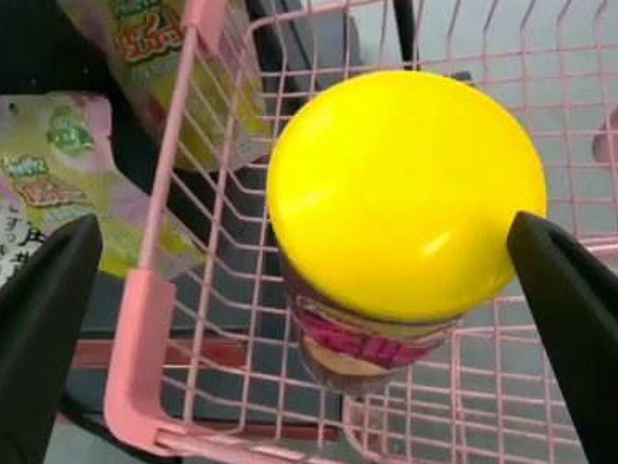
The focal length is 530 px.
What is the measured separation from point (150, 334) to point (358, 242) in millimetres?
142

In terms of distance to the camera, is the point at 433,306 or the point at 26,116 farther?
the point at 26,116

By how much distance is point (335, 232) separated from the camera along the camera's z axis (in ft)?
0.421

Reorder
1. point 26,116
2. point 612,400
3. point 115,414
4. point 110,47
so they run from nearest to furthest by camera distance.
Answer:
point 612,400 → point 115,414 → point 26,116 → point 110,47

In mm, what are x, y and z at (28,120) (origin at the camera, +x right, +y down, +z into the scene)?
(-193, -77, 350)

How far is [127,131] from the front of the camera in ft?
1.819

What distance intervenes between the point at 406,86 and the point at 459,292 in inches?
2.20

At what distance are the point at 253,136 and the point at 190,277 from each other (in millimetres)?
142

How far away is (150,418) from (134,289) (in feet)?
0.190

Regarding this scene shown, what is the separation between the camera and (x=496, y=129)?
0.138 meters

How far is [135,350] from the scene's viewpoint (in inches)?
8.82

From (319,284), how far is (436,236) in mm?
30

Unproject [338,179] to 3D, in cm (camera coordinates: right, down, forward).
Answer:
(0.7, -1.3, 13.1)

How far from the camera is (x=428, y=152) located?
133 millimetres

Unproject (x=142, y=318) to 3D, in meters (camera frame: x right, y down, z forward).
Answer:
(-0.075, 0.039, 0.231)

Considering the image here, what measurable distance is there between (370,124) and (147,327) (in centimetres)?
14.7

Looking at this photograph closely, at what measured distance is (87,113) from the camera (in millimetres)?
329

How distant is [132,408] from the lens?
8.38 inches

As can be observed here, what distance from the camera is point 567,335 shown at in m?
0.104

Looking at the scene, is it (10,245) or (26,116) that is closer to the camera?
(26,116)

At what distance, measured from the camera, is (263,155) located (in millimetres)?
508

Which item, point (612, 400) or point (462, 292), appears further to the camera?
point (462, 292)

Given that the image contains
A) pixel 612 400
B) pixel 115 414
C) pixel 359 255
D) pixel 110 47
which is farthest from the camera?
pixel 110 47
